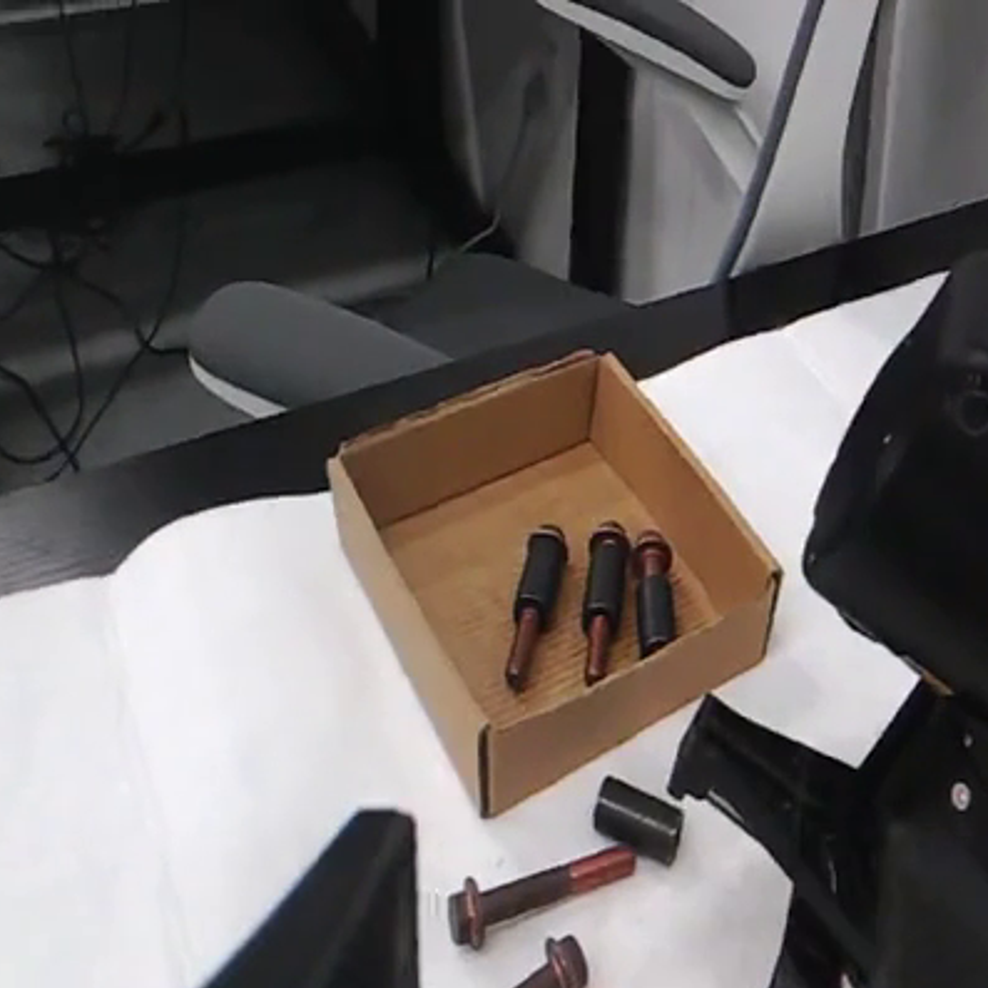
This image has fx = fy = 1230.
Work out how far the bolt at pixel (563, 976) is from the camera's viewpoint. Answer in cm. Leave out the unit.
37.5
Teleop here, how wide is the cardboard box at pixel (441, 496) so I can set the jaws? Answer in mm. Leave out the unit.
144
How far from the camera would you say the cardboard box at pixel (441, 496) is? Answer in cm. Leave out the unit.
54.7
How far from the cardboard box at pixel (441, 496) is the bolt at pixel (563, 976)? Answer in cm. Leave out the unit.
23.9
